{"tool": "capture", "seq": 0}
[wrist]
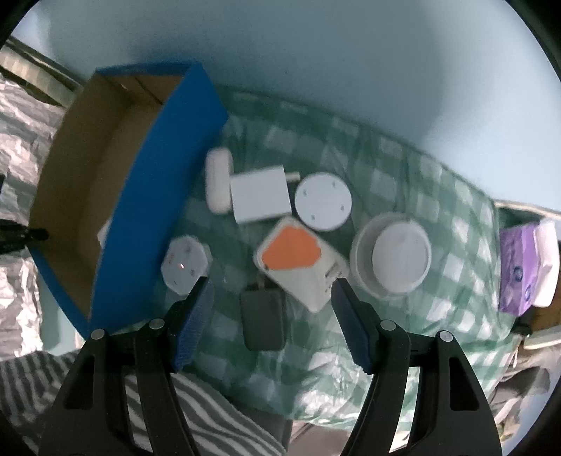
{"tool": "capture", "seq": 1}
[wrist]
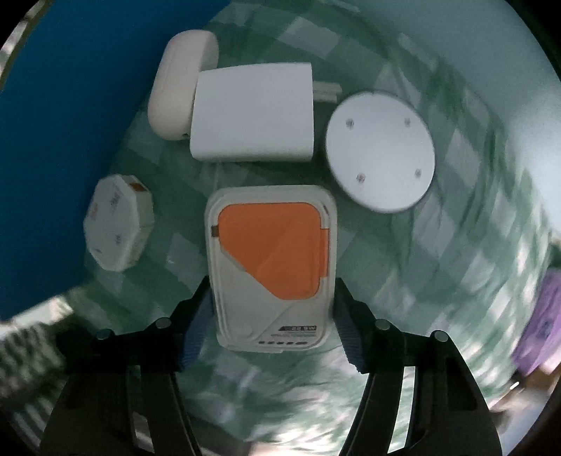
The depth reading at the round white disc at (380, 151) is 3 inches.
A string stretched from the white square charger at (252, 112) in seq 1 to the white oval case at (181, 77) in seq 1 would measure 2 inches.
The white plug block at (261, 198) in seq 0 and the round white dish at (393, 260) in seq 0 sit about 5 inches from each other.
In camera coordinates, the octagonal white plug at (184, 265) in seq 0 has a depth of 9 inches.
